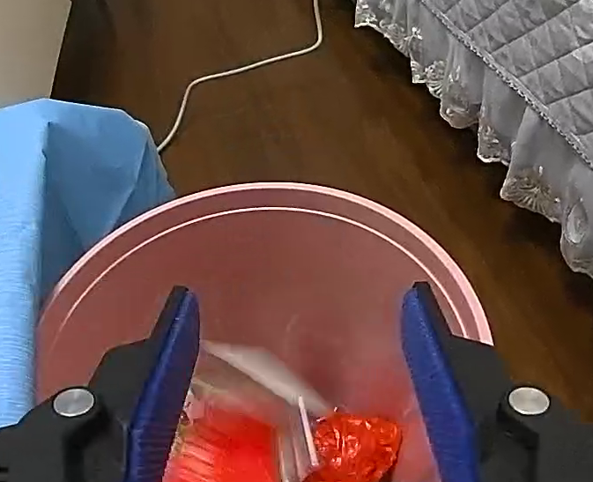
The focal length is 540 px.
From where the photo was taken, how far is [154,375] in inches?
3.55

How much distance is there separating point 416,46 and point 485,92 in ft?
0.561

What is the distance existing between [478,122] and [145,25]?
88.0cm

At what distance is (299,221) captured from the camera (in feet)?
1.132

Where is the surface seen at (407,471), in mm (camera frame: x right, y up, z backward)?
(82, -176, -378)

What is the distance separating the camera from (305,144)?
31.99 inches

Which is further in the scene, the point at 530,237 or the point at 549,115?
the point at 530,237

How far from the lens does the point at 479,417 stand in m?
0.081

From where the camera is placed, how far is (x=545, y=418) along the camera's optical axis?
75mm

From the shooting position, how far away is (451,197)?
69.9 cm

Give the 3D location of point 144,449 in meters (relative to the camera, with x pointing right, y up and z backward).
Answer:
(-0.023, -0.033, -0.077)

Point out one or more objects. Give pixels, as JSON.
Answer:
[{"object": "trash", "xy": [282, 464]}]

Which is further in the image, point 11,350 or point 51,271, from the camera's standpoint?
point 51,271

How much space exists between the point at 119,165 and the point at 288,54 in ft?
2.041

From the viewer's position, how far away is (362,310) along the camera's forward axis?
0.367 meters

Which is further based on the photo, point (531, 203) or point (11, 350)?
point (531, 203)

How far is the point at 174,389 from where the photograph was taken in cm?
9.8

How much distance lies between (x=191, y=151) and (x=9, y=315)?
0.616 m
